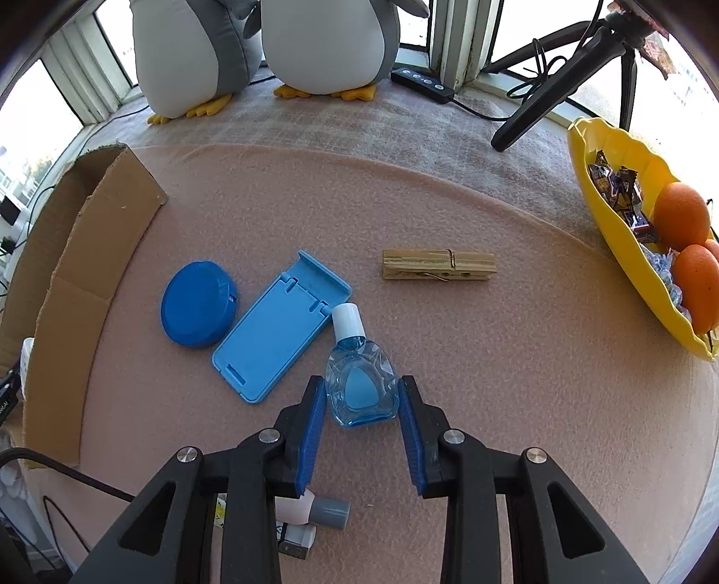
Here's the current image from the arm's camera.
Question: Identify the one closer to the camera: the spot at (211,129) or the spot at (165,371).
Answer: spot at (165,371)

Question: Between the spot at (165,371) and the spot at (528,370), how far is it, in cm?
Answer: 20.5

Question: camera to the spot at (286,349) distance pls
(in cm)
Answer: 13.0

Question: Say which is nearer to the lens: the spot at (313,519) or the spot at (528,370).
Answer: spot at (313,519)

